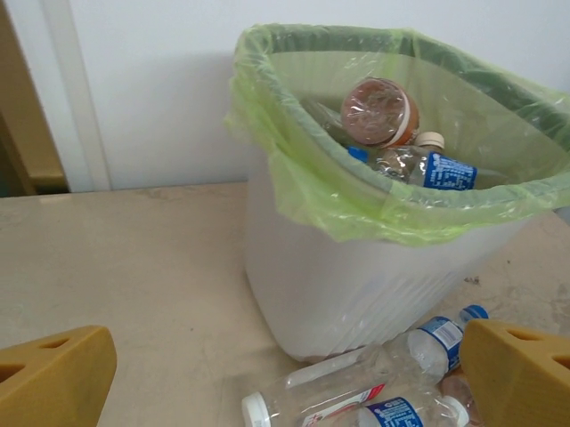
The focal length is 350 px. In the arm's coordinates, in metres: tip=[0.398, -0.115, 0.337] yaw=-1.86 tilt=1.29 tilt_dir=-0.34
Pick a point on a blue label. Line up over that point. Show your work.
Blue label: at (441, 171)
Going straight down, the gripper lands: below the picture
Offset right in the picture ≈ 0.149 m
Offset up in the picture ≈ 0.199 m
Picture right, in the arm's axes = (cos(yaw), sin(yaw)) = (cos(-1.86), sin(-1.86)) = (-0.285, -0.958)
Picture up, in the arm's axes = (-sin(yaw), cos(yaw)) = (0.958, -0.285)
Move = offset right * picture right + offset up * picture up = 0.149 * (-0.285, -0.958) + 0.199 * (0.958, -0.285) = (0.148, -0.199) m
New position = tip + move = (0.398, -0.115) + (0.148, -0.199) = (0.546, -0.314) m
Distance to move = sqrt(0.148^2 + (-0.199)^2) = 0.248 m
Already lined up (within 0.02 m)? 0.248 >= 0.02, so no
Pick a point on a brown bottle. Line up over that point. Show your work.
Brown bottle: at (380, 111)
Going straight down, the gripper lands: below the picture
Offset right in the picture ≈ 0.086 m
Offset up in the picture ≈ 0.223 m
Picture right, in the arm's axes = (cos(yaw), sin(yaw)) = (cos(-1.86), sin(-1.86)) = (-0.285, -0.958)
Picture up, in the arm's axes = (-sin(yaw), cos(yaw)) = (0.958, -0.285)
Move = offset right * picture right + offset up * picture up = 0.086 * (-0.285, -0.958) + 0.223 * (0.958, -0.285) = (0.189, -0.146) m
New position = tip + move = (0.398, -0.115) + (0.189, -0.146) = (0.587, -0.261) m
Distance to move = sqrt(0.189^2 + (-0.146)^2) = 0.239 m
Already lined up (within 0.02 m)? 0.239 >= 0.02, so no
